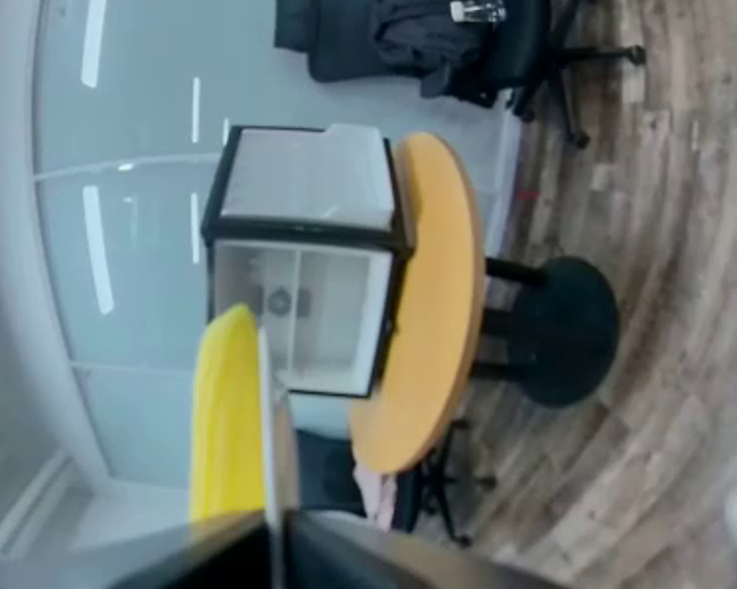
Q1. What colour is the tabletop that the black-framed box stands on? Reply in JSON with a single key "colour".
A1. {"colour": "orange-tan"}

Q2. Say the depth of point (x=107, y=326). A rough figure will do. Write numbers in words.
A2. One hundred eighteen centimetres

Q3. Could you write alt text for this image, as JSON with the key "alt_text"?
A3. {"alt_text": "Sideways wide-angle view from a gripper, with a yellow object in front, a black-edged box on a table, office chairs, a glass wall and a wood-look floor."}

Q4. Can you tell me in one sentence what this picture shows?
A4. It is a sideways view of an office-like room where a gripper holds something yellow near a black-framed box with a pale interior, which sits on a round-edged table between rolling chairs.

